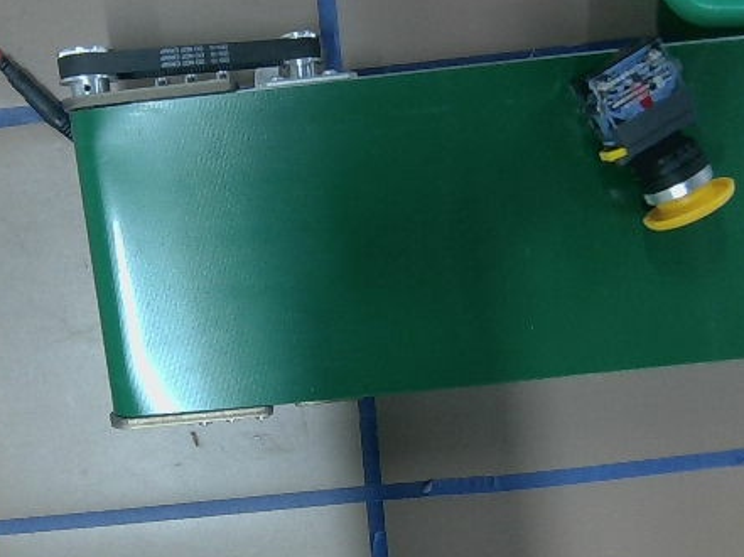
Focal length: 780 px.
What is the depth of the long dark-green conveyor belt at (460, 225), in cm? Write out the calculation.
Actual span ≈ 14.7 cm
Edges: (445, 70), (477, 384)
Apparent span = sqrt((477 - 445)^2 + (384 - 70)^2) = 316 px
Distance = focal length * actual span / apparent span = 780 * 14.7 / 316 = 36.3 cm
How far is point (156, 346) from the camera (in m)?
0.375
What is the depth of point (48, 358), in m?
0.453
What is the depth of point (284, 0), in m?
0.416
